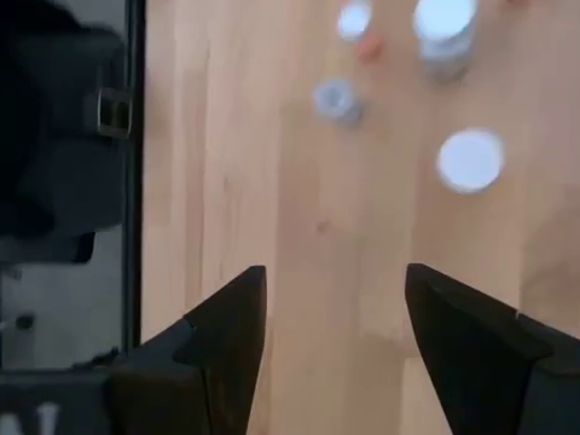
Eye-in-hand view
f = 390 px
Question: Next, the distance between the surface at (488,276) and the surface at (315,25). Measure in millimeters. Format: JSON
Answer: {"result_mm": 291}

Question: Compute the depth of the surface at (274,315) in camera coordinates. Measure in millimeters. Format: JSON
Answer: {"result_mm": 424}

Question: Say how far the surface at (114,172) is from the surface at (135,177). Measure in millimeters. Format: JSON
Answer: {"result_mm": 28}

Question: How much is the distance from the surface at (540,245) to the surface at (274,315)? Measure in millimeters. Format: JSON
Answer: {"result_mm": 262}

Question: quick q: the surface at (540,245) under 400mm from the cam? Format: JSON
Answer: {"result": true}

